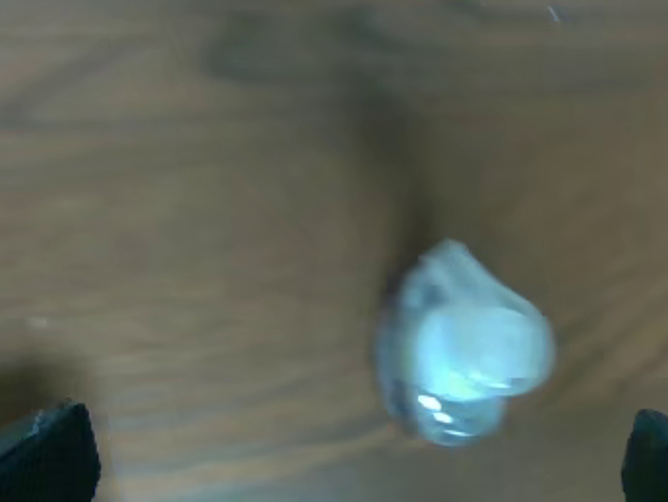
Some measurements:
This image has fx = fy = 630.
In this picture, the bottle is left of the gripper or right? right
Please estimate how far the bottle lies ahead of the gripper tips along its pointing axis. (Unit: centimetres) 12.0
